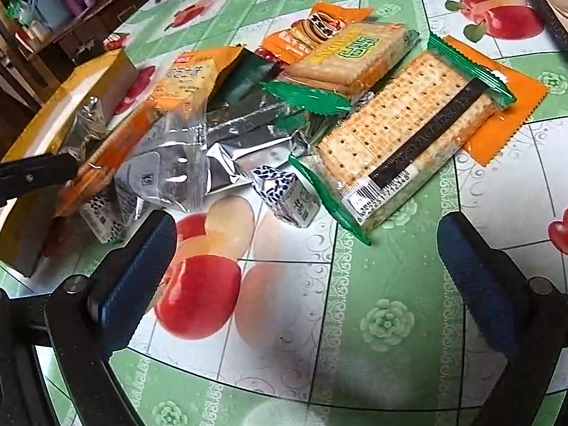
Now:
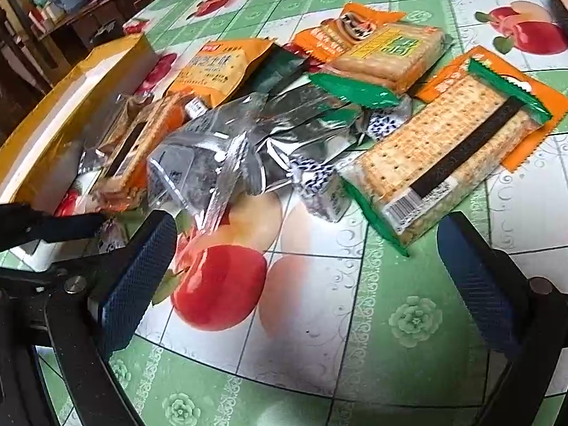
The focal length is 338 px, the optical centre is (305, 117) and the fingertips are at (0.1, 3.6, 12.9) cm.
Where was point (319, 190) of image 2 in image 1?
[280, 197]
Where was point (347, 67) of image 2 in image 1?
[302, 73]
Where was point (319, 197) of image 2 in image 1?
[281, 204]
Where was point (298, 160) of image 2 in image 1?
[259, 169]
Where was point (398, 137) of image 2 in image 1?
[356, 122]
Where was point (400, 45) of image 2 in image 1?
[359, 46]
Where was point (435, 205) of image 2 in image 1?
[395, 194]
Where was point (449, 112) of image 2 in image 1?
[408, 95]
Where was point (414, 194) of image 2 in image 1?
[373, 184]
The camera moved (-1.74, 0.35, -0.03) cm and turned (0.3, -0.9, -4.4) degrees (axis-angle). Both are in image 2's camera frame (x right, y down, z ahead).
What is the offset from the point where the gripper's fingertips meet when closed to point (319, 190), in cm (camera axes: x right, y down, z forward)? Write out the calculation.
Match in image 1: (280, 197)
Lens distortion: small
Corrected for the turn = (280, 197) rotated by (-0.3, 0.9, 4.4) degrees = (279, 197)
Shift in x = 279 - 319 = -40 px
Pixels from centre = 279 - 305 = -26 px
Depth = (focal length * move right - pixels from centre * move ahead) / shift = (338 * (-1.74) - (-26) * (-0.03)) / (-40) = (-588.12 - 0.78) / (-40) = -588.9 / (-40) = 14.7 cm
Right of the camera = (x - centre x) * depth / focal length = (319 - 305) * 14.7 / 338 = 0.6 cm
Down from the camera = (y - centre y) * depth / focal length = (190 - 117) * 14.7 / 338 = 3.2 cm
From the fingertips = (right, down, depth) - fingertips = (0.6, 3.2, 14.7) - (0.1, 3.6, 12.9) = (0.5, -0.4, 1.8) cm
Is that point where the fingertips would close? no
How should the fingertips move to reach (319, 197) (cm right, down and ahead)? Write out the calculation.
Match in image 1: (281, 204)
Lens distortion: small
Corrected for the turn = (281, 204) rotated by (-0.3, 0.9, 4.4) degrees = (280, 204)
Shift in x = 280 - 319 = -39 px
Pixels from centre = 280 - 305 = -25 px
Depth = (focal length * move right - pixels from centre * move ahead) / shift = (338 * (-1.74) - (-25) * (-0.03)) / (-39) = (-588.12 - 0.75) / (-39) = -588.87 / (-39) = 15.1 cm
Right of the camera = (x - centre x) * depth / focal length = (319 - 305) * 15.1 / 338 = 0.6 cm
Down from the camera = (y - centre y) * depth / focal length = (197 - 117) * 15.1 / 338 = 3.6 cm
From the fingertips = (right, down, depth) - fingertips = (0.6, 3.6, 15.1) - (0.1, 3.6, 12.9) = (0.5, 0.0, 2.2) cm
Is that point where the fingertips would close? no
